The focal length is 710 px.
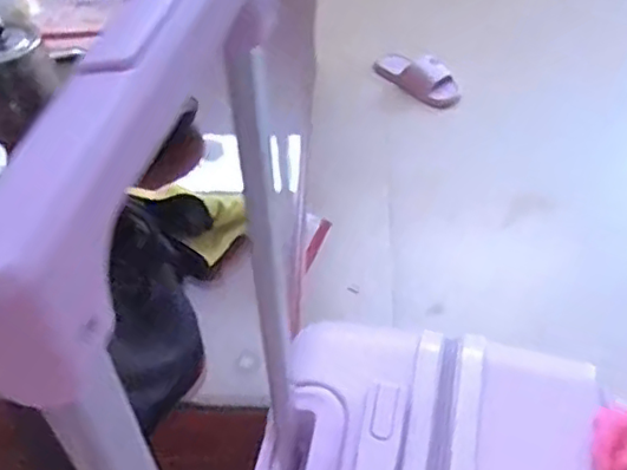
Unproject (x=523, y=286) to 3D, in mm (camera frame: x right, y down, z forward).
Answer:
(397, 97, 1369)

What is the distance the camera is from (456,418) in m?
0.445

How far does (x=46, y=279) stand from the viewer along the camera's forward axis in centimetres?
11.8

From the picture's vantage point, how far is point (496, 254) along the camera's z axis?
4.604 feet

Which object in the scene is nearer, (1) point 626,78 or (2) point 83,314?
(2) point 83,314

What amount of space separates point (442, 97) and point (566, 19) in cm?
57.0

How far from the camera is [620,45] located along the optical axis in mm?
1812

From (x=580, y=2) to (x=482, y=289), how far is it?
95.3 cm

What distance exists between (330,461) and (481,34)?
179.9 cm

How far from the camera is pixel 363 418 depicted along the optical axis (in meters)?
0.442

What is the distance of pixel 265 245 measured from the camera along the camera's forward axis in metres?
0.652

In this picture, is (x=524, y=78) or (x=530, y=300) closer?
(x=530, y=300)

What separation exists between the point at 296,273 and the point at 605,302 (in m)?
0.875

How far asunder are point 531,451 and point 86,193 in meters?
0.379

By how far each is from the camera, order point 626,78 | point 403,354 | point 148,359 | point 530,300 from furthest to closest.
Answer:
1. point 626,78
2. point 530,300
3. point 148,359
4. point 403,354

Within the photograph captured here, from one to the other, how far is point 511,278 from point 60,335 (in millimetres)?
1320

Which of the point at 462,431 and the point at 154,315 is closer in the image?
the point at 462,431

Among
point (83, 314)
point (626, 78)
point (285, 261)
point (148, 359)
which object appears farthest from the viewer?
point (626, 78)

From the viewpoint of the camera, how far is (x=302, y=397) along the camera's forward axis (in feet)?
1.495

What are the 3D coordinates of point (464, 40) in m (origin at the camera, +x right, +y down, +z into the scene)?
(0.427, -0.550, 2.041)

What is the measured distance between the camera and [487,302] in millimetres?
1290

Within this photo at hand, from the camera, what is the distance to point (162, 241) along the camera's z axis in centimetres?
59.7

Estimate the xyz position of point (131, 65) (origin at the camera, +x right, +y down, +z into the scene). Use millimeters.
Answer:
(-37, -35, 145)
